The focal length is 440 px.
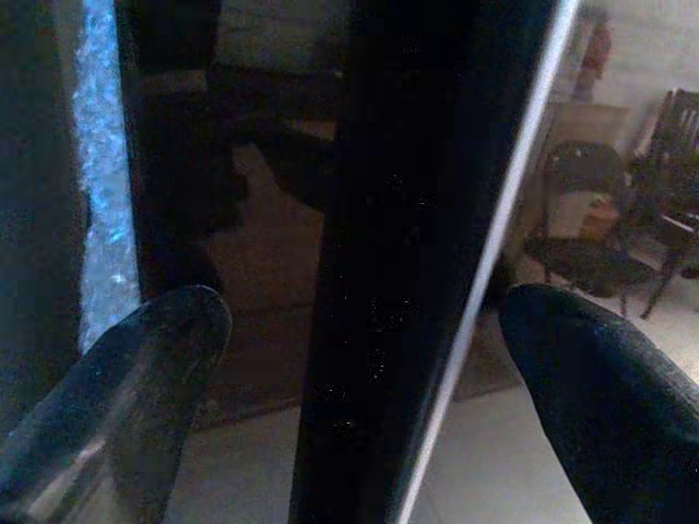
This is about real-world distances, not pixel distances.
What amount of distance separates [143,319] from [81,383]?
0.61 inches

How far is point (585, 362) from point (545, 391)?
1.1 cm

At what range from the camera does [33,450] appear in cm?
5.4

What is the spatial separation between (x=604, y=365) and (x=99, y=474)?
7.3 centimetres

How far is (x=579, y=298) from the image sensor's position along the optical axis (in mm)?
70

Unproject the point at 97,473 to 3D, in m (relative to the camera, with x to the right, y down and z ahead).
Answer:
(-0.031, 0.027, 0.055)

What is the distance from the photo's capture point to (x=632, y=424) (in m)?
0.06

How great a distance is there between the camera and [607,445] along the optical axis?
0.223 ft

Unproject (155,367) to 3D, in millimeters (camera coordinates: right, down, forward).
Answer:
(-30, 17, 69)

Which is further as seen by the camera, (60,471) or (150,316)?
(150,316)

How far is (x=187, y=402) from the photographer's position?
7.9 cm

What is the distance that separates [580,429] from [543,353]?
0.59 inches

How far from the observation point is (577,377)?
76 millimetres

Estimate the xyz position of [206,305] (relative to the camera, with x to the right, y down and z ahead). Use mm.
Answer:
(-29, 10, 90)

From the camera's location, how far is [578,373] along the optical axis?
7.5 cm

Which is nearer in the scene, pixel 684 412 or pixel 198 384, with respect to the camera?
pixel 684 412

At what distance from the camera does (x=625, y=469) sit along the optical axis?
65mm

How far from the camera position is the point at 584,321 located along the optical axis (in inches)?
2.85

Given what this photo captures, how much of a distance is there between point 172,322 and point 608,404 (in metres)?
0.07

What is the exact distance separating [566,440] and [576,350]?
0.02 m

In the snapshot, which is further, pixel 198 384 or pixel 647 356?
pixel 198 384
